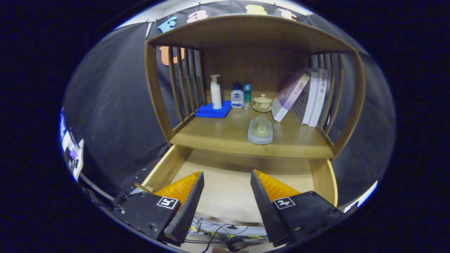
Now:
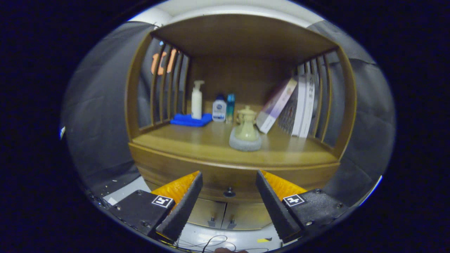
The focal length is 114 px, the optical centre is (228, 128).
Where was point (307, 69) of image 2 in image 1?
[321, 61]
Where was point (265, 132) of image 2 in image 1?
[278, 121]
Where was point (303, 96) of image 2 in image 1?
[314, 91]
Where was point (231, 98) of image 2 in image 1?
[247, 87]
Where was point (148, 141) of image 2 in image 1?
[180, 140]
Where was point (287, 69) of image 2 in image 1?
[301, 57]
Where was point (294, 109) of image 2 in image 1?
[306, 101]
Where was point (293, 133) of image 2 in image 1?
[303, 122]
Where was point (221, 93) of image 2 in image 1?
[238, 83]
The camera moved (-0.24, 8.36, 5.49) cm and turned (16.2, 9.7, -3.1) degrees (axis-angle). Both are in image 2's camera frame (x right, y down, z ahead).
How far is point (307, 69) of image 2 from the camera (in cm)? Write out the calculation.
In image 1: (321, 61)
Lens distortion: too large to triangulate
Depth by eye ≈ 31.2 cm
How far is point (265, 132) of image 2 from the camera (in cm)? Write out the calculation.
In image 1: (278, 121)
Lens distortion: too large to triangulate
Depth by eye ≈ 37.2 cm
